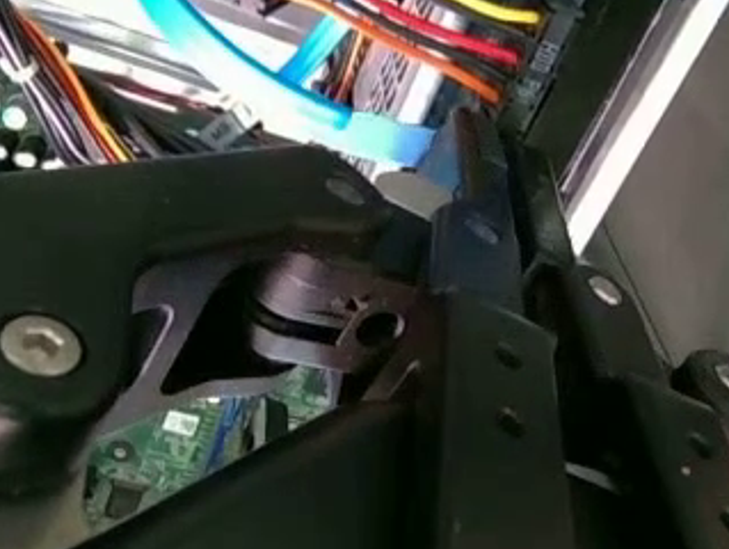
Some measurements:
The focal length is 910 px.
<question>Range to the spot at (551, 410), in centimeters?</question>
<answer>8.8 cm</answer>
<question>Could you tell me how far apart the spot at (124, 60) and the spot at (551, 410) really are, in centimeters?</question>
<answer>25.7 cm</answer>
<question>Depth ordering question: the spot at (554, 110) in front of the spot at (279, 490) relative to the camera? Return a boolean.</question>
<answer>false</answer>
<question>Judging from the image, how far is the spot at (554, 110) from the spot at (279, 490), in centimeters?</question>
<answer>10.5 cm</answer>
